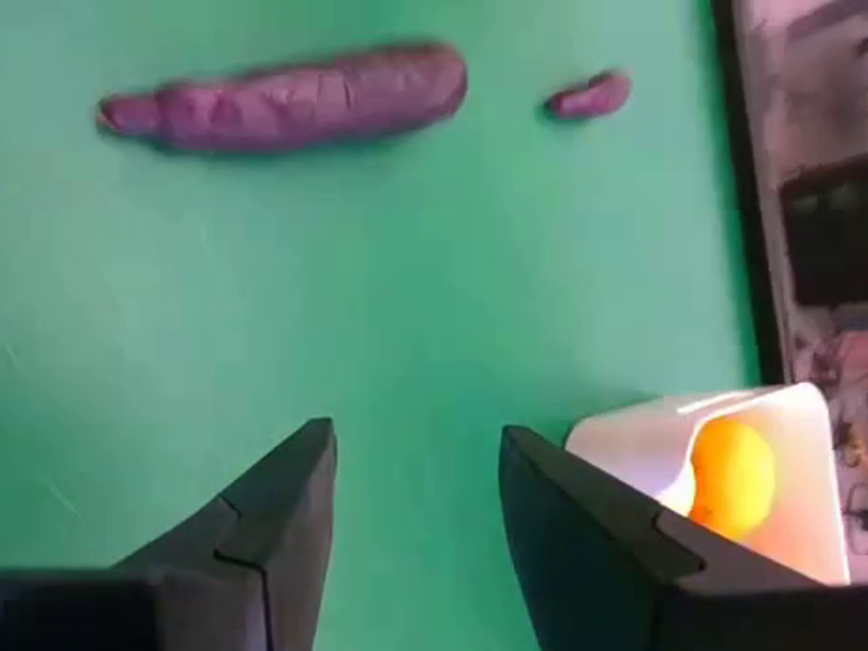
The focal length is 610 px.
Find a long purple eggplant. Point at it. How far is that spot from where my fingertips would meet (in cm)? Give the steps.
Where the fingertips would meet: at (426, 443), depth: about 10.9 cm
Long purple eggplant: at (370, 94), depth: about 25.2 cm
Ahead = object depth - fingertip depth = 25.2 - 10.9 = 14.3 cm
Right of the fingertips: about -0.9 cm
Down from the fingertips: about -12.0 cm
Straight-line distance = sqrt(ahead^2 + right^2 + down^2) = sqrt(14.3^2 + (-0.9)^2 + (-12.0)^2) = 18.7 cm
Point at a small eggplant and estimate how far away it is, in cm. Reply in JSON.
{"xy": [591, 100], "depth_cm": 35.6}
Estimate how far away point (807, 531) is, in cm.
35.5
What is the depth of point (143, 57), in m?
0.241
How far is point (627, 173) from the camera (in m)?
0.395
